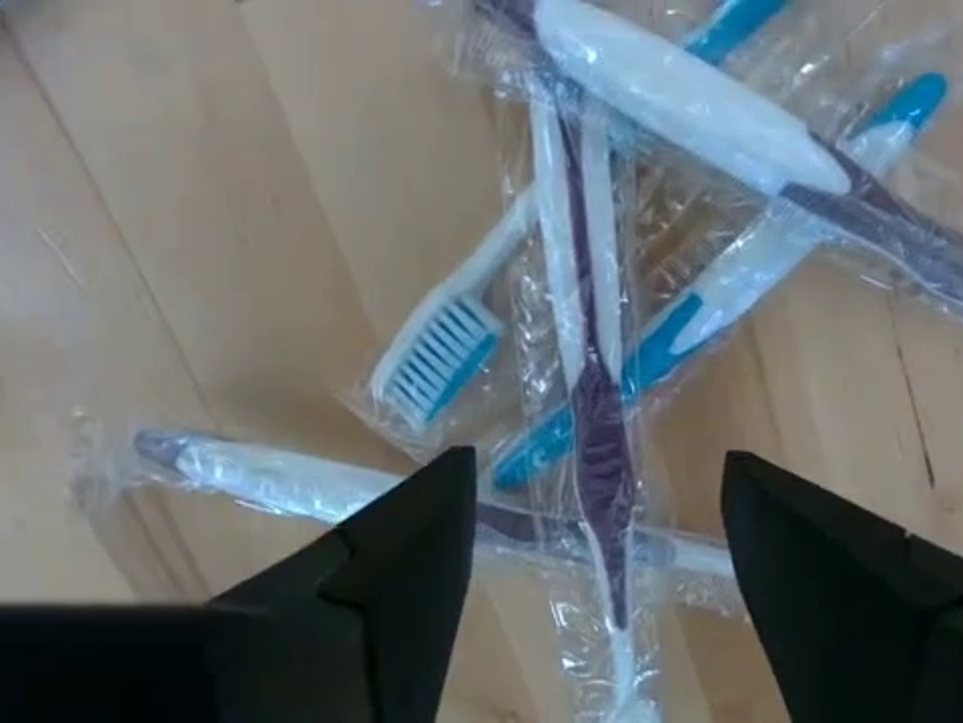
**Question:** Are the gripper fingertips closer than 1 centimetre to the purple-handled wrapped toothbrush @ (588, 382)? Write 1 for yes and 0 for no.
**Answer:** 0

